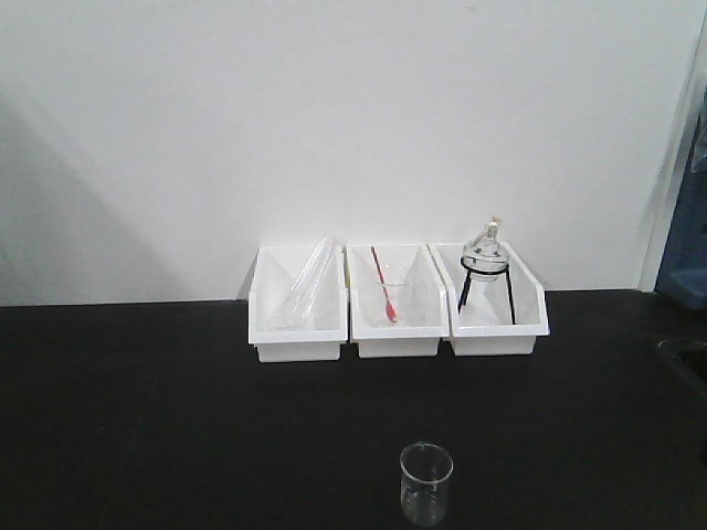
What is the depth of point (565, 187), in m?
1.022
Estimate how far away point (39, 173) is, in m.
0.946
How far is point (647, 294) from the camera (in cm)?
109.8
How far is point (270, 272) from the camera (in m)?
1.033
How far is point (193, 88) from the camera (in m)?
0.908
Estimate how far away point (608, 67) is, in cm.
93.5
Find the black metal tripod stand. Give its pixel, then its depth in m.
(464, 294), 1.053 m
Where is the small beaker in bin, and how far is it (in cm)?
(392, 297), 99.4 cm
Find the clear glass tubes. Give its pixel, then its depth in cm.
(303, 279), 103.0 cm
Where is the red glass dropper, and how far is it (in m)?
(390, 308), 0.985 m
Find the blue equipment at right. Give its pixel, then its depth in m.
(682, 282), 1.045 m
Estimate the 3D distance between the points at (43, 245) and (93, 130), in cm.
23.9
